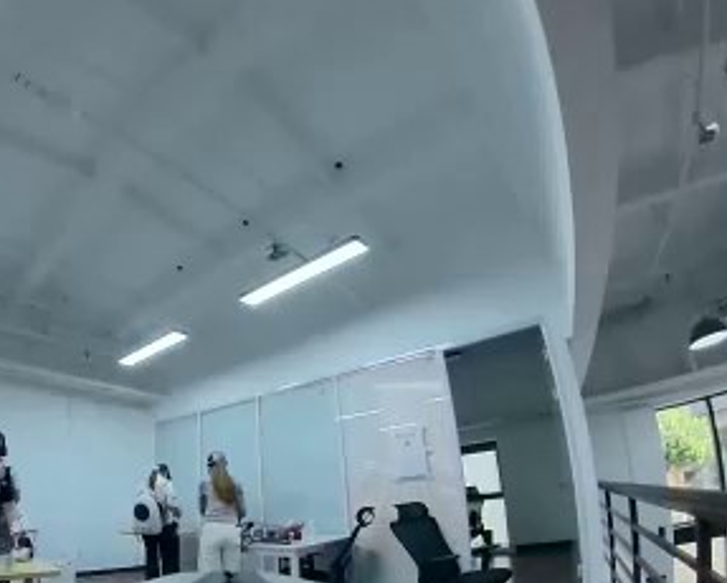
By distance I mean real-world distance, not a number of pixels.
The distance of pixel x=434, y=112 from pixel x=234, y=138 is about 1.55 meters.
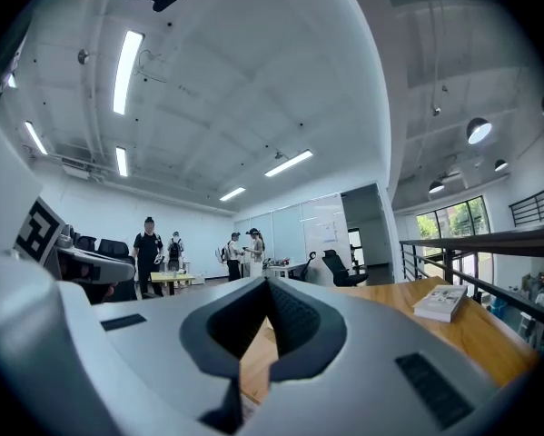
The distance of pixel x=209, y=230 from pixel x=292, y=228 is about 3.33 meters.
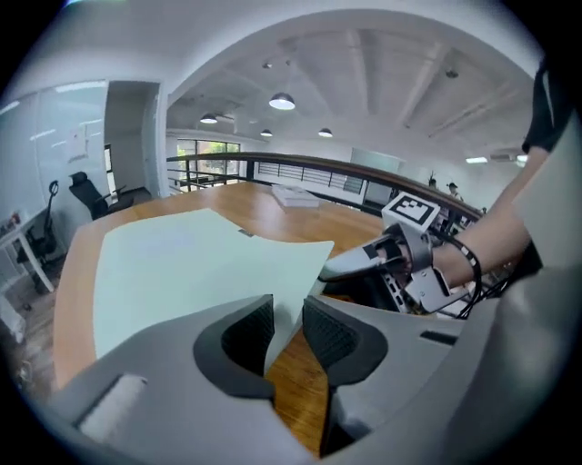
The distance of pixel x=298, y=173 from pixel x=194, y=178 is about 5.01 meters.
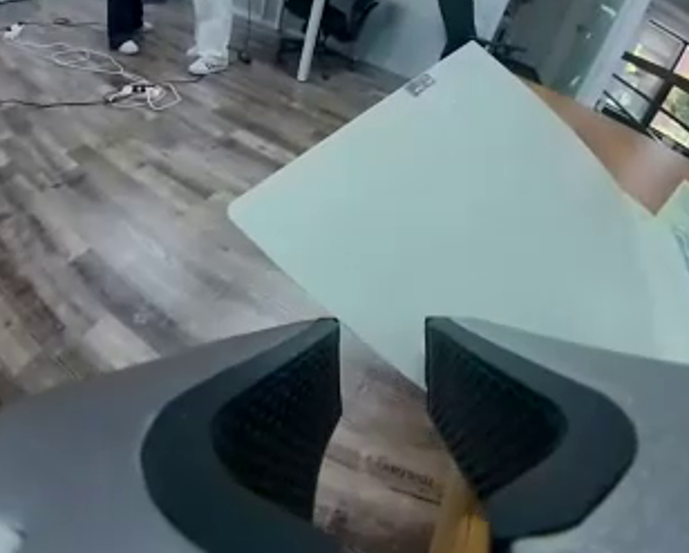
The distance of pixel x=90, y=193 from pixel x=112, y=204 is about 0.11 meters.
